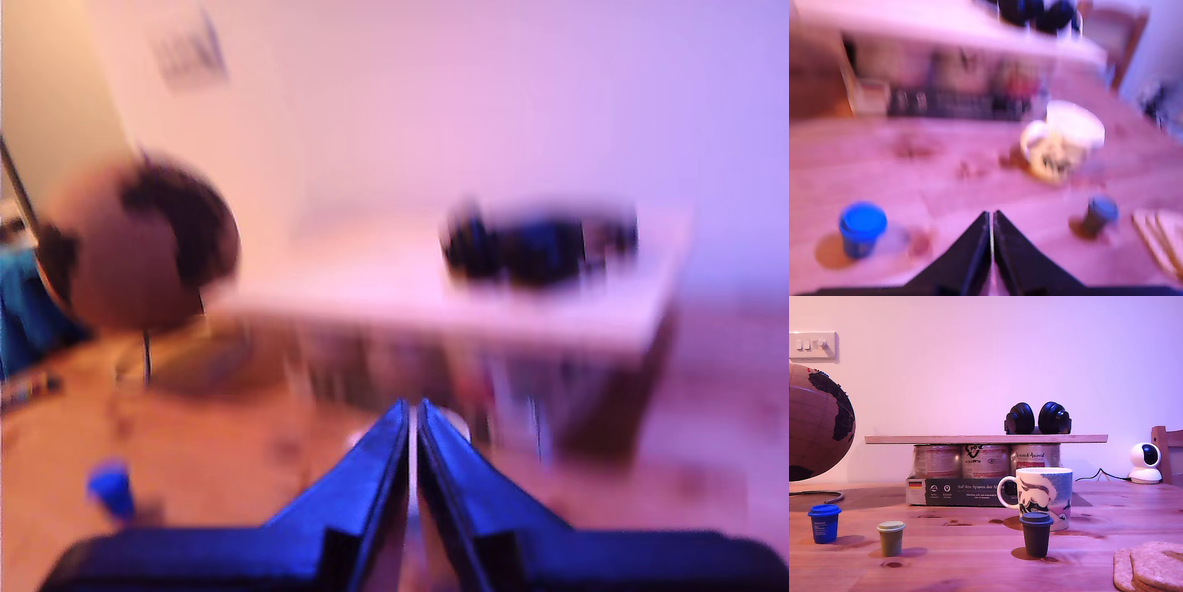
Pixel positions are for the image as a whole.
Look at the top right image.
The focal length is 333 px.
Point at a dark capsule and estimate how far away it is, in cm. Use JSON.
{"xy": [1100, 214], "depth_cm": 38.2}
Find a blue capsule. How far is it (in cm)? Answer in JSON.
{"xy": [862, 227], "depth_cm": 26.5}
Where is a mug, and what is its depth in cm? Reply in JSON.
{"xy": [1062, 143], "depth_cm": 42.9}
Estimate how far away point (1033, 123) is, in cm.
57.4
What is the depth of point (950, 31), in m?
0.397
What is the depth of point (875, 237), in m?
0.270
